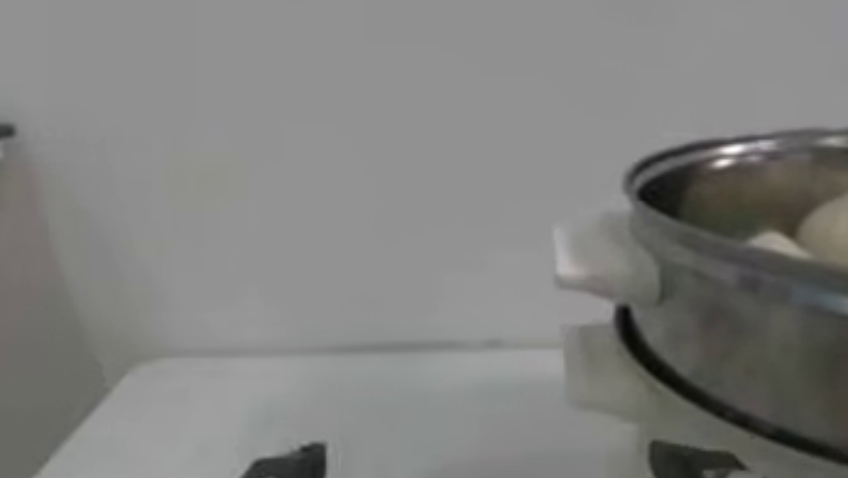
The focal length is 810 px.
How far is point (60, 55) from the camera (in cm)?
67.9
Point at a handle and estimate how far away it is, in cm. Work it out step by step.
Position in the image: (606, 268)
Edge pixels: (557, 258), (653, 258)
Span in pixels = 653 - 557 = 96 px
Real span ≈ 4.3 cm
Depth = focal length × real span / span in pixels = 810 × 4.3 / 96 = 36.3 cm
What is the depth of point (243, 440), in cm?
60.7
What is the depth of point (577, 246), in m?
0.382
